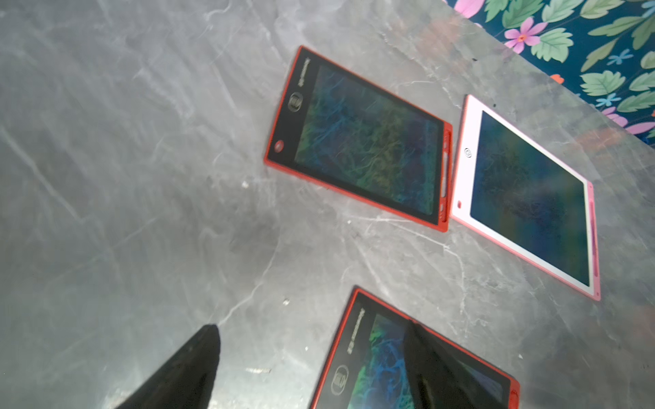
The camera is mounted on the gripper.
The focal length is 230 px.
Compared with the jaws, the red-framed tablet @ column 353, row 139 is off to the right.
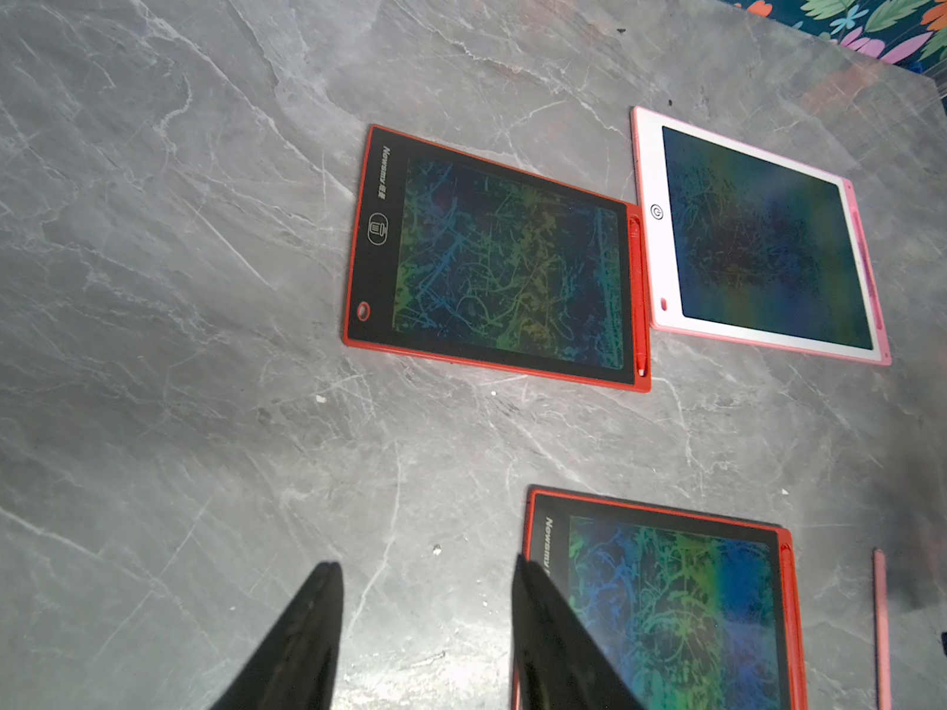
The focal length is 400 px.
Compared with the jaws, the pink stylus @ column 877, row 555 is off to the right.
